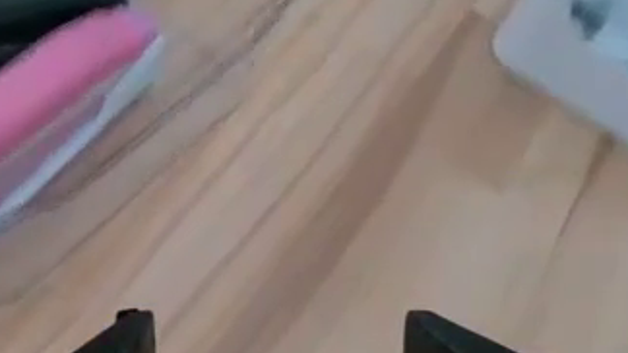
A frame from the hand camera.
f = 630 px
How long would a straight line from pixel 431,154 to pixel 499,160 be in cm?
5.3 cm.
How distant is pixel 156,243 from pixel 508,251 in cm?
22.9 cm.
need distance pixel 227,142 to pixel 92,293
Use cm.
13.1 cm.
